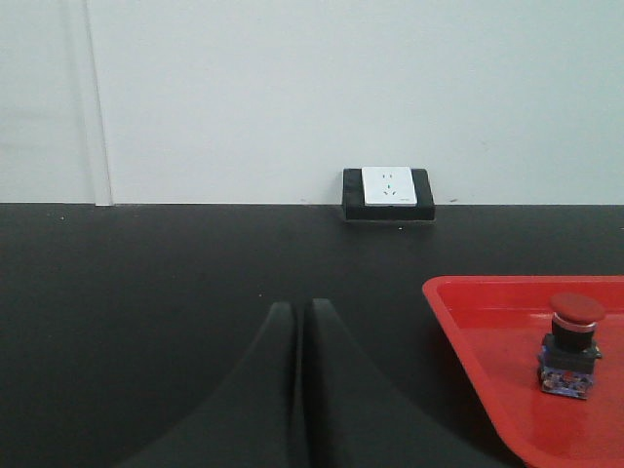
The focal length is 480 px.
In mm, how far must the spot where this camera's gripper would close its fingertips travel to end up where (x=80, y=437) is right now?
314

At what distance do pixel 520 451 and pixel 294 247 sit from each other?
0.432 meters

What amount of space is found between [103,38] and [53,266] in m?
0.392

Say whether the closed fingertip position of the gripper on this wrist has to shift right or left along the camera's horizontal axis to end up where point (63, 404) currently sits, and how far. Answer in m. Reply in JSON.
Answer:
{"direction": "left", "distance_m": 0.192}

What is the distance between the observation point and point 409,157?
0.866m

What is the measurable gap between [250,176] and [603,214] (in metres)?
0.613

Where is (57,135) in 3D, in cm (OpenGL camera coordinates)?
(-43.4, 13.8, -85.0)

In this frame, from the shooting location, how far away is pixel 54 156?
2.834ft

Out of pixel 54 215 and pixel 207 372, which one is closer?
pixel 207 372

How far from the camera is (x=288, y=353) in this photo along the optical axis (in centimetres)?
9.1

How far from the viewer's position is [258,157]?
86.6cm

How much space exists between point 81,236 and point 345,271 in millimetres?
409

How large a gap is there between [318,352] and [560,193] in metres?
0.922

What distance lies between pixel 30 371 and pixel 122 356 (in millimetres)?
76

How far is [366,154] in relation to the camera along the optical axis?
2.836 ft

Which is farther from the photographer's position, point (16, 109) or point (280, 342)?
point (16, 109)

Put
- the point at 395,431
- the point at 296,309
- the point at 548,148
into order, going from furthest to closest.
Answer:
1. the point at 548,148
2. the point at 296,309
3. the point at 395,431

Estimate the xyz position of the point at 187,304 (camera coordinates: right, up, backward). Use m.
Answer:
(-0.130, -0.101, -0.537)

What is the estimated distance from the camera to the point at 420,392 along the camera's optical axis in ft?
1.289

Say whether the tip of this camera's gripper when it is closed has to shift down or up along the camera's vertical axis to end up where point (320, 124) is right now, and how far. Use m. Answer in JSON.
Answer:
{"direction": "up", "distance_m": 0.187}

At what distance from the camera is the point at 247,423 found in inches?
2.69

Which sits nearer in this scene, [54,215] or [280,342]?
[280,342]

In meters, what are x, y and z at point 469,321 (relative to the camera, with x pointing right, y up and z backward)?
(0.167, -0.109, -0.496)

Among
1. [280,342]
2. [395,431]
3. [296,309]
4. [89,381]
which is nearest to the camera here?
[395,431]

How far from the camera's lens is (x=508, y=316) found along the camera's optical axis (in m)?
0.505

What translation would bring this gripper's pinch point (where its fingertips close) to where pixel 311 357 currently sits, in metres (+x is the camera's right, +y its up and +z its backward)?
(0.001, 0.000, 0.020)

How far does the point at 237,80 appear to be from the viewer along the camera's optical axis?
0.821 m
